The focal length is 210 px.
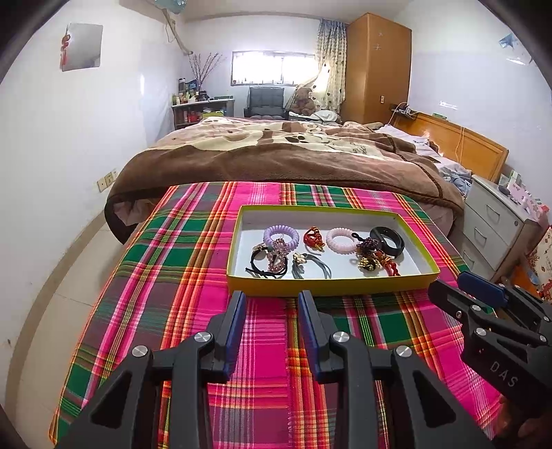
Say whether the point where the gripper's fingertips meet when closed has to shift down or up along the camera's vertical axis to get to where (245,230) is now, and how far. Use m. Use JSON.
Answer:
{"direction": "up", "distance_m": 0.051}

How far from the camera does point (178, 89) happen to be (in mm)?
2077

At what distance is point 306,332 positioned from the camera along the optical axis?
9.0cm

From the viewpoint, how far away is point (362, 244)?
280 millimetres

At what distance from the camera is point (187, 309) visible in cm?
21.3

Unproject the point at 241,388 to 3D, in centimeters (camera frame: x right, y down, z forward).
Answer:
(-2.8, 13.0, 15.3)

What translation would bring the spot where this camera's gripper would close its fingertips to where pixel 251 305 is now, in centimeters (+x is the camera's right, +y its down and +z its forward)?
(-2.4, 3.5, 9.6)

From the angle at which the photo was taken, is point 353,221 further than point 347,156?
No

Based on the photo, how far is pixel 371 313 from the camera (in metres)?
0.219

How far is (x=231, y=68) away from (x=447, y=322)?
3.234 m

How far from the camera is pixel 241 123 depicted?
142.4 cm

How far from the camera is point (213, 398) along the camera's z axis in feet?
0.467

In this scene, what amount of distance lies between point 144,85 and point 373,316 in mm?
2422

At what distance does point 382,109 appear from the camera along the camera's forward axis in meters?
1.769

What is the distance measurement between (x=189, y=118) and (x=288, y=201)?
261.4cm

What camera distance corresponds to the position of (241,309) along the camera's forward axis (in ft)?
0.341

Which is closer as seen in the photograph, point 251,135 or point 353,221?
point 353,221

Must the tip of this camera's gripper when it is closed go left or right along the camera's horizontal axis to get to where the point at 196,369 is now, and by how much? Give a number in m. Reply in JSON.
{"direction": "left", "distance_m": 0.026}

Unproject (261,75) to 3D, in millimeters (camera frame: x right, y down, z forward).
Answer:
(-169, -2283, 2266)

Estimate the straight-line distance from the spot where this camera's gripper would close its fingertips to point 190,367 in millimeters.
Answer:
77

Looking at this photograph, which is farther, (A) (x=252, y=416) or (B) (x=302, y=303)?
(A) (x=252, y=416)

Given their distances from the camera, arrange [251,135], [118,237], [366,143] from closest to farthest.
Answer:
1. [118,237]
2. [251,135]
3. [366,143]

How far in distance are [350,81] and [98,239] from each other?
10.123 feet

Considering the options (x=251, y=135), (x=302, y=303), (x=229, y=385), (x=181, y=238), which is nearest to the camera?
(x=302, y=303)

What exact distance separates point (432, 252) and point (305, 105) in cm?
271.2

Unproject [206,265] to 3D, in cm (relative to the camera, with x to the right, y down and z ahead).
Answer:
(-8.8, 3.2, 27.0)

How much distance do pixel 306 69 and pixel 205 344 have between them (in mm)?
3192
